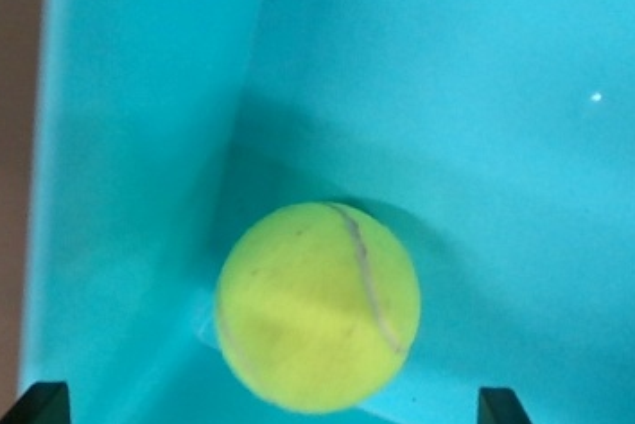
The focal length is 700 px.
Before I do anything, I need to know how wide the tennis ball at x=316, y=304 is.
Around 6.6 centimetres.

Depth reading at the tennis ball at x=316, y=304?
Around 20.8 centimetres.

